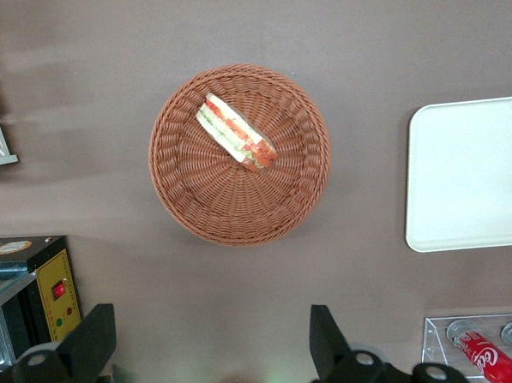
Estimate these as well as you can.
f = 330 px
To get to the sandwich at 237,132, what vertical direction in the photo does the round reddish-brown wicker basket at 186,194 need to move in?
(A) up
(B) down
A
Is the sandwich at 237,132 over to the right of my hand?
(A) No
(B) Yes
B
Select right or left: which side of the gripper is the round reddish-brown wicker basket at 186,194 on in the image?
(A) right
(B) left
B
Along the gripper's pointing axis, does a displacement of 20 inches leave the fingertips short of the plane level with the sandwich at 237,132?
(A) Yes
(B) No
B
